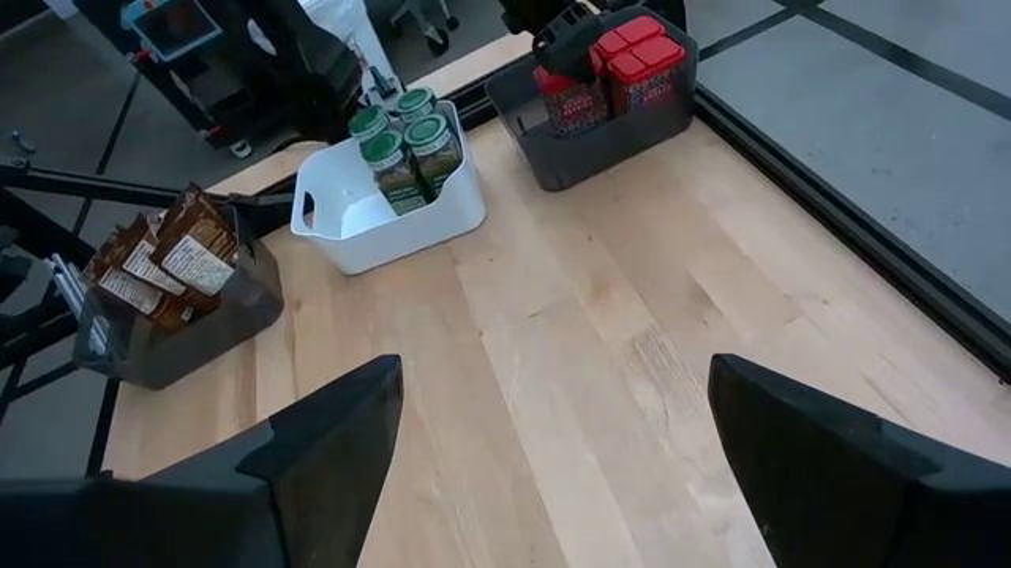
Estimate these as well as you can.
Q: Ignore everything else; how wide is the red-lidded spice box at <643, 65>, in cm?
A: Approx. 6.7 cm
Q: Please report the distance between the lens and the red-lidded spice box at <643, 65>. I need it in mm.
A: Approx. 480 mm
